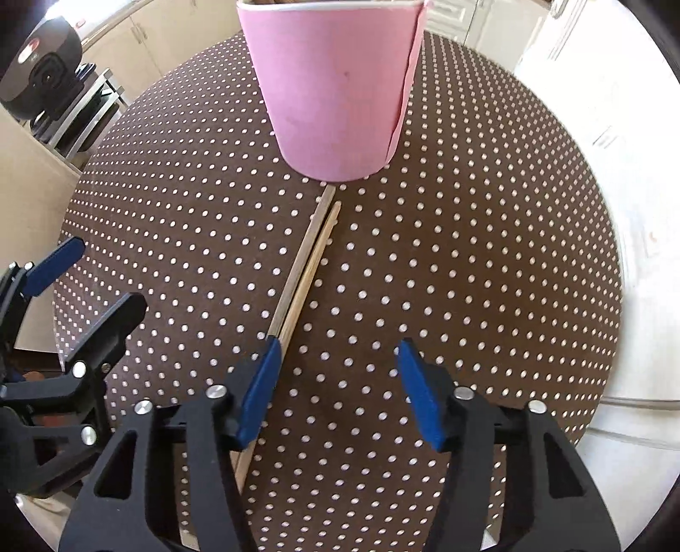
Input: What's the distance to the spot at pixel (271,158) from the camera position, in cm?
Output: 17.2 cm, roughly.
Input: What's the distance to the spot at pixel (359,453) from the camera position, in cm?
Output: 12.9 cm, roughly.
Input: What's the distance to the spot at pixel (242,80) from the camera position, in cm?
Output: 19.6 cm, roughly.
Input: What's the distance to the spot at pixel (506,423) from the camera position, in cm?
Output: 6.4 cm, roughly.
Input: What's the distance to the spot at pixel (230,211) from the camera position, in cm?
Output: 16.2 cm, roughly.
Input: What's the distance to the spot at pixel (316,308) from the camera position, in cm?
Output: 14.8 cm, roughly.
